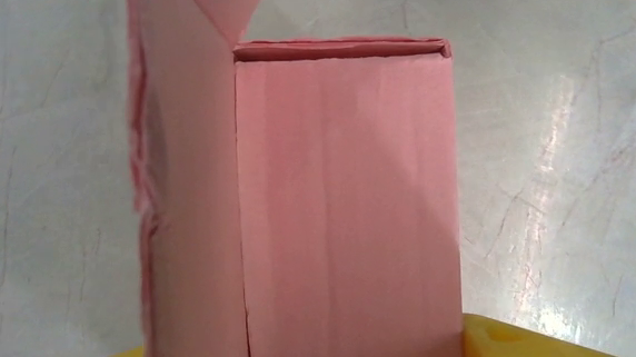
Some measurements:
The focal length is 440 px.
**What lateral offset separates the paper box seen at x=292, y=164 from the gripper's fingertips?**
Left by 1.0 cm.

**How far should the fingers shift up or down, in the wrist frame, to be in line with the paper box seen at x=292, y=164?
A: up by 4.1 cm
B: down by 4.1 cm**
A

